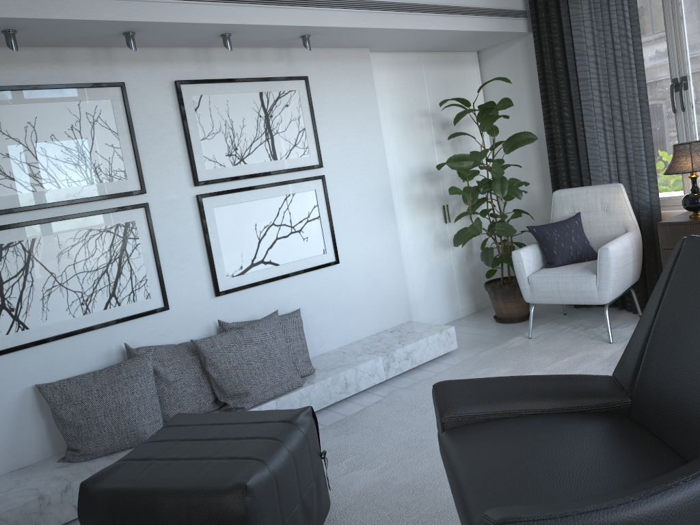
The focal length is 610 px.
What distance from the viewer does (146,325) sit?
2.86 m

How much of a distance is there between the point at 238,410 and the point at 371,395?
72 centimetres

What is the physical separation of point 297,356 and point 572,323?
178 cm

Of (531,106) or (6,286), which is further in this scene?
(531,106)

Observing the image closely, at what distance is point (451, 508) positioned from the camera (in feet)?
6.43

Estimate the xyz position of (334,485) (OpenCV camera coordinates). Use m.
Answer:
(-0.06, 0.92, 2.25)

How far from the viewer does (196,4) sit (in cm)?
264

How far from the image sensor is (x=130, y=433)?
8.25 ft

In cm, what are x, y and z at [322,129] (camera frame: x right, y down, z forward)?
(-16, -63, 351)

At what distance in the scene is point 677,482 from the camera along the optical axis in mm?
1164

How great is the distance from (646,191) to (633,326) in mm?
813

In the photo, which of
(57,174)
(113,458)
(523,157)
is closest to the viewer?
(113,458)

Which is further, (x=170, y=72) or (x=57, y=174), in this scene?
(x=170, y=72)

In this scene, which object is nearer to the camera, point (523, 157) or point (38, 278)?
point (38, 278)

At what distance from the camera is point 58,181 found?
2.63 metres

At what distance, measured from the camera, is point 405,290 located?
12.7ft

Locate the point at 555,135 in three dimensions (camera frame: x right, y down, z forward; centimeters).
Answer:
(135, -68, 398)

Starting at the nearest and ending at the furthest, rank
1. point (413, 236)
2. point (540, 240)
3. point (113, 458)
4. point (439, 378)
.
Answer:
point (113, 458) → point (439, 378) → point (540, 240) → point (413, 236)

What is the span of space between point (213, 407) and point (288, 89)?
173cm

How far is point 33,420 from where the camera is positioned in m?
2.56

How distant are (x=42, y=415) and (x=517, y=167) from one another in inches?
134

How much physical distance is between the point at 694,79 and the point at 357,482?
290 cm

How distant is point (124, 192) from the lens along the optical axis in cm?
279
